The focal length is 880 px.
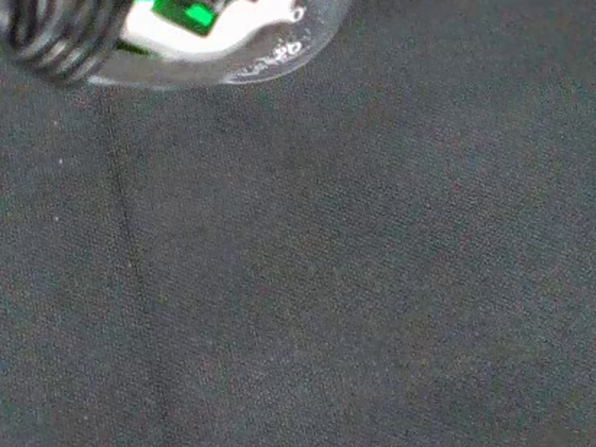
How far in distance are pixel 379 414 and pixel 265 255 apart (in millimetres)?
40

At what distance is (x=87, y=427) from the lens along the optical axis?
6.74 inches

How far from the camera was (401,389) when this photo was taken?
17.8 cm

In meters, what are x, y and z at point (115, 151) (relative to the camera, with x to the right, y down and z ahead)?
(-0.039, -0.016, 0.189)

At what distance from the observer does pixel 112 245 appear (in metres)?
0.183

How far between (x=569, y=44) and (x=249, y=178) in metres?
0.078

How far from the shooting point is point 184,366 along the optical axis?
0.176m

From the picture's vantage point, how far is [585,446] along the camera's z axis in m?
0.177

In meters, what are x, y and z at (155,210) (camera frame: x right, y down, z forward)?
(-0.030, -0.003, 0.186)

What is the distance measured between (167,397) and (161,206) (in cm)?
4.0

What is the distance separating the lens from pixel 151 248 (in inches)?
7.21

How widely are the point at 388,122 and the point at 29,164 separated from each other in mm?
78

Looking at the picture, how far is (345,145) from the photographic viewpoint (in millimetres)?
193

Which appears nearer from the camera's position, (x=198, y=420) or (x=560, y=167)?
(x=198, y=420)

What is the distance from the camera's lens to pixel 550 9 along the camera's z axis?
0.206 m

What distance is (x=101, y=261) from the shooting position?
182 millimetres

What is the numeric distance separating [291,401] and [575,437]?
0.184 feet

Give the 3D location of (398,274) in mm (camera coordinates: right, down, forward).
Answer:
(21, 11, 185)

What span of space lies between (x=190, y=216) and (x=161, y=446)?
0.048 m
